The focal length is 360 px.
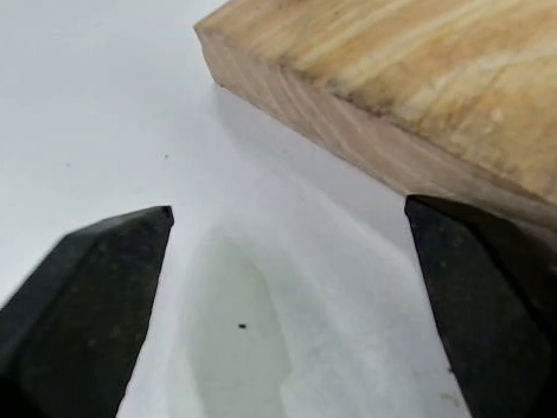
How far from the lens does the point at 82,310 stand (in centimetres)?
6.0

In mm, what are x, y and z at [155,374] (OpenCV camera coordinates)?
(-32, 44, 94)

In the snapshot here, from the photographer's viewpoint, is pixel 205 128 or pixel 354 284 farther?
pixel 205 128

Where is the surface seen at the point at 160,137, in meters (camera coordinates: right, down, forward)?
(-0.048, -0.029, 0.144)

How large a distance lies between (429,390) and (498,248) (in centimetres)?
3.9

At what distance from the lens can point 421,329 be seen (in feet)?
0.295

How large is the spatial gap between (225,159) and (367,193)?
5.3 cm

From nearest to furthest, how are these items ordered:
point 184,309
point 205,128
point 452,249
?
point 452,249 < point 184,309 < point 205,128

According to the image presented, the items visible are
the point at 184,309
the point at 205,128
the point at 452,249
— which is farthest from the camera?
the point at 205,128

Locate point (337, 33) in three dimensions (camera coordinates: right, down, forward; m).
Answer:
(0.019, -0.059, 0.119)

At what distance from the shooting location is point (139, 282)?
0.078m

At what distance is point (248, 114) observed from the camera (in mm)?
144

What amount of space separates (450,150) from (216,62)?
106 millimetres

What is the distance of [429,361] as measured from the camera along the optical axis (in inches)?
3.40

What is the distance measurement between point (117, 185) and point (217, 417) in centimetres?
8.9

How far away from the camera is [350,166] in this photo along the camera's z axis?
0.121 meters

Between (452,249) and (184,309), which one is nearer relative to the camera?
(452,249)

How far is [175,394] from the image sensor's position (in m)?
0.091

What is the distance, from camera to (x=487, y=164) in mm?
78

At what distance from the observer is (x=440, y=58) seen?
99 mm

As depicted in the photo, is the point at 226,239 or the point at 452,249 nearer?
the point at 452,249

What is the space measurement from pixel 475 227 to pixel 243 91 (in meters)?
0.106

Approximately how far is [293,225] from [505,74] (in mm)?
68
